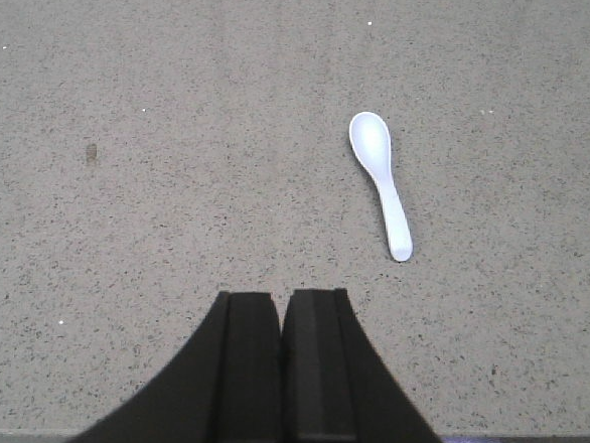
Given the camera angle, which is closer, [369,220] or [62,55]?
[369,220]

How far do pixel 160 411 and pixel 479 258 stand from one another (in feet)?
1.185

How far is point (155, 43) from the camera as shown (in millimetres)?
566

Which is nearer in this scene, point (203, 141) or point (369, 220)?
point (369, 220)

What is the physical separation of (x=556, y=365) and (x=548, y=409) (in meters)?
0.032

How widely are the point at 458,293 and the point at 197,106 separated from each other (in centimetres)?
30.4

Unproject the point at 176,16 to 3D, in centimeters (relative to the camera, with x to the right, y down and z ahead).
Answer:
(-14.5, -25.2, 60.1)

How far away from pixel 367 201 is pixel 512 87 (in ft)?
0.753

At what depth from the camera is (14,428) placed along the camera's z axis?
0.309 m

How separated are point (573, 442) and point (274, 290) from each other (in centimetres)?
21.0

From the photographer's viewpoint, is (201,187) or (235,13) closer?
(201,187)

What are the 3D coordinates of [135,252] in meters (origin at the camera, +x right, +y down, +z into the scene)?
(-0.125, 0.024, 0.390)

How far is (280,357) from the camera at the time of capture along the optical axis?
9.1 cm

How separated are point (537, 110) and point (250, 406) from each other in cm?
51.0

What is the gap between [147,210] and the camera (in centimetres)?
41.4

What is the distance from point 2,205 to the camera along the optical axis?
0.415 meters

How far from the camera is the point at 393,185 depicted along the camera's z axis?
1.359ft

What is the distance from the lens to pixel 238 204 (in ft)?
1.383

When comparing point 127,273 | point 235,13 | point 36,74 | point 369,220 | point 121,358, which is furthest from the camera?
point 235,13

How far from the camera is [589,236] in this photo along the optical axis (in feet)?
1.342

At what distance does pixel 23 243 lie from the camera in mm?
393

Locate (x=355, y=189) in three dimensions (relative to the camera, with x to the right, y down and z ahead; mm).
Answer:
(53, -28, 434)

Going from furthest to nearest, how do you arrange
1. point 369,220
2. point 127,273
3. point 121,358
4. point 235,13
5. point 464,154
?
point 235,13 → point 464,154 → point 369,220 → point 127,273 → point 121,358
